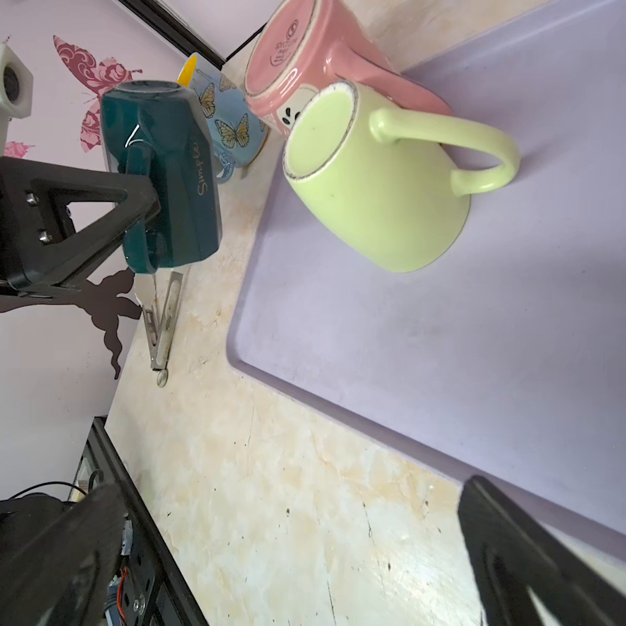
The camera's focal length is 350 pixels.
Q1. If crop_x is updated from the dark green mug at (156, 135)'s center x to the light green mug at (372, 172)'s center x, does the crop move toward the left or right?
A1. right

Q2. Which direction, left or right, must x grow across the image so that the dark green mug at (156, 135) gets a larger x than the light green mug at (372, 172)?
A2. left

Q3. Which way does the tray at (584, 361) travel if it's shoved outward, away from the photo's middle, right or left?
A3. right

